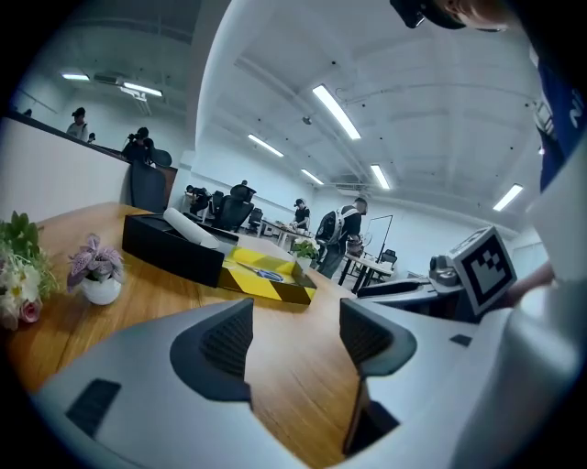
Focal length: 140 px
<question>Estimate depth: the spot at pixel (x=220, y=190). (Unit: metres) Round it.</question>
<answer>4.2 metres</answer>
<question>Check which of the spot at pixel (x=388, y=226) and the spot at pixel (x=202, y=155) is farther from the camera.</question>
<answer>The spot at pixel (x=202, y=155)</answer>
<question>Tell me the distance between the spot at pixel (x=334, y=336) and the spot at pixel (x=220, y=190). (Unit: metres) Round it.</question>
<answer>5.0 metres</answer>
